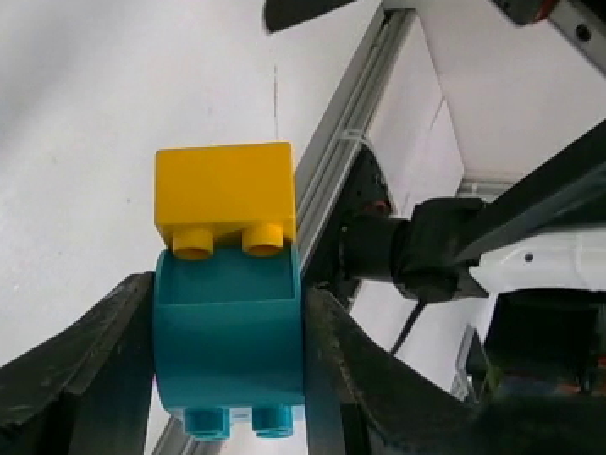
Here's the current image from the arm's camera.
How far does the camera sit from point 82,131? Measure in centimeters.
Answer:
Roughly 37.5 centimeters
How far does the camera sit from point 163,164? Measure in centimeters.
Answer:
Roughly 15.0 centimeters
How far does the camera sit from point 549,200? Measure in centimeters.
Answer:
Roughly 16.2 centimeters
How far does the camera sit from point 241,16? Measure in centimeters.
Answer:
Roughly 49.6 centimeters
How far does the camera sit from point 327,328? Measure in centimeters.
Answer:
Roughly 11.2 centimeters
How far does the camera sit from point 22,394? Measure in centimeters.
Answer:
Roughly 8.0 centimeters
